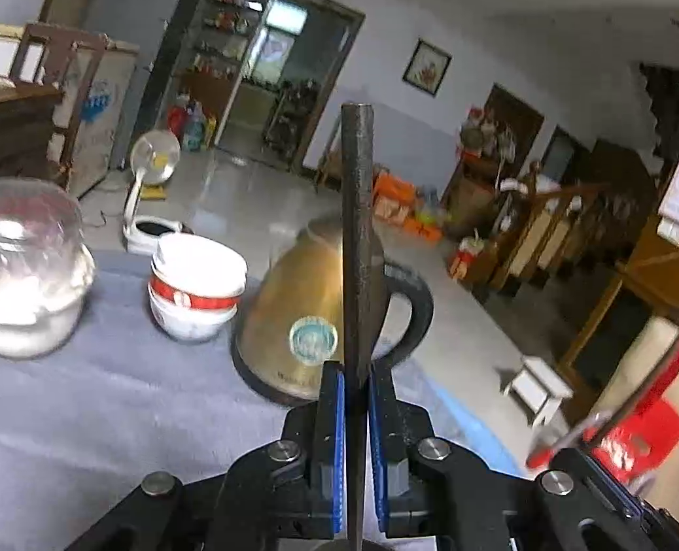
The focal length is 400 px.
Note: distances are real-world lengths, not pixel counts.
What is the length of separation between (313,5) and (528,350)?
395.1cm

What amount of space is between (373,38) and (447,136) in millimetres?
1498

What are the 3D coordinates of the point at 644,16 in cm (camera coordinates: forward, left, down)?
(217.0, -265.1, -225.7)

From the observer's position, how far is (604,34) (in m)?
2.97

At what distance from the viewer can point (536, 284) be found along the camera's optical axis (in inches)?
123.03

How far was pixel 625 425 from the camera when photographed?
1311 mm

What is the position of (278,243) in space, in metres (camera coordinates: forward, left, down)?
(2.550, 0.387, -0.204)

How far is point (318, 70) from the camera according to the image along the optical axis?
14.083 ft

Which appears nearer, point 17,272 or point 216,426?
point 17,272

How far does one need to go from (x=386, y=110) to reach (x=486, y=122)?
1.35 m

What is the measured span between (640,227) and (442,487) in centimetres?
418.2

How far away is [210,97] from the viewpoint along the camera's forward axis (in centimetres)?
385.9

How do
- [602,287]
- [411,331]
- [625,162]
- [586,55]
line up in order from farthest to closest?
1. [625,162]
2. [586,55]
3. [602,287]
4. [411,331]

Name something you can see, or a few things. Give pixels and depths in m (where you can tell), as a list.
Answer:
- table (23, 422): 0.263 m
- gold electric kettle (298, 317): 0.414 m
- red band (206, 300)
- dark chopstick (358, 239): 0.091 m

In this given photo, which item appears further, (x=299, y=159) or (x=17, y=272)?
(x=299, y=159)

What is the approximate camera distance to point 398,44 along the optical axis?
3.98 m

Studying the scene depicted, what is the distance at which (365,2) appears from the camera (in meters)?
3.67

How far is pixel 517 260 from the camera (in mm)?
3051
